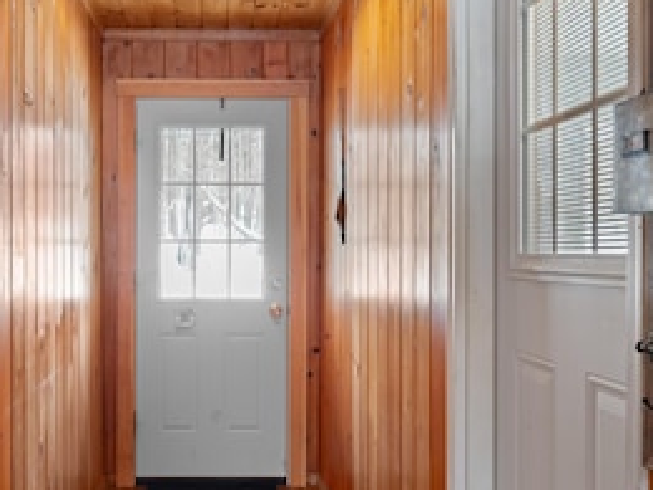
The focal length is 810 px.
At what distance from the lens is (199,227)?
4231mm

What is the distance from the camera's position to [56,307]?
2861mm

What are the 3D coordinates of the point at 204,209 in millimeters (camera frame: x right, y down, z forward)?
(-653, -185, 4227)

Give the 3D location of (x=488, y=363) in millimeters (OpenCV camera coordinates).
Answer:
(367, 275, 1961)

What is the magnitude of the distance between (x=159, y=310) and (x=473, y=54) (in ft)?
8.74

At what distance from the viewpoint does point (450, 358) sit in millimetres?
1986

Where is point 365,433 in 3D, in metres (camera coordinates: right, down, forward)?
(0.13, 0.71, 3.09)

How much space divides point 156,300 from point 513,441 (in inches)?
105

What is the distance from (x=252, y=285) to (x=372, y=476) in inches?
62.2

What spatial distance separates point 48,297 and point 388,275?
45.9 inches

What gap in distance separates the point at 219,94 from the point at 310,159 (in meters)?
0.58

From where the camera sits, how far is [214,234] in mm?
4250

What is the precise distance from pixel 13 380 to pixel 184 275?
2063 mm

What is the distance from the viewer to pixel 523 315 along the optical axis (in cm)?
185

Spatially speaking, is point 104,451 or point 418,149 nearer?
point 418,149

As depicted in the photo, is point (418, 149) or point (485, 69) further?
point (418, 149)

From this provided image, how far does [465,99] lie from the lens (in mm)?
1975

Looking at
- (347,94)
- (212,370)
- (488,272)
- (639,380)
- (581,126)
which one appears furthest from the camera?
(212,370)

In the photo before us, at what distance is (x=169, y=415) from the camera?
4.22m

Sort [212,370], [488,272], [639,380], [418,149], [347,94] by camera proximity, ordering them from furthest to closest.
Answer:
[212,370] > [347,94] > [418,149] > [488,272] > [639,380]

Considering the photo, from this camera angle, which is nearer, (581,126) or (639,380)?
(639,380)

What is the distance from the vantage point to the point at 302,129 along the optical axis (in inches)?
167

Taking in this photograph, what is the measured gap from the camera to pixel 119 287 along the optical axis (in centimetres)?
412
